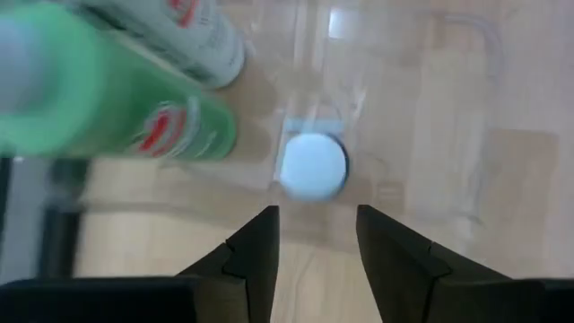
Seen from the wrist camera, if the arm fetches the larger white bottle @ (193, 40) and brings it back to the gripper's starting point, is the trip back a move to the left?
(a) yes
(b) no
Answer: b
Would a small rightward step of the gripper, as seen by the wrist camera, shrink its side-to-side gap to the larger white bottle @ (193, 40)?
(a) yes
(b) no
Answer: b
To tow the larger green bottle @ (117, 117) toward the nearer side edge of the picture, do you pull it left?
(a) yes
(b) no
Answer: a
If the larger white bottle @ (193, 40) and the larger green bottle @ (117, 117) were slid sideways until both sat on one line of sight from the camera, which would block the view of the other, the larger white bottle @ (193, 40) or the larger green bottle @ (117, 117)?
(a) the larger white bottle
(b) the larger green bottle
Answer: b
Working up from the photo's lower edge, would the larger white bottle @ (193, 40) be met later than the tiny white-capped bottle @ (313, 168)?
(a) no
(b) yes
Answer: b
Scrolling through this picture from its upper end, which of the larger white bottle @ (193, 40) or the larger green bottle @ (117, 117) do you come across first?
(a) the larger white bottle
(b) the larger green bottle
Answer: a
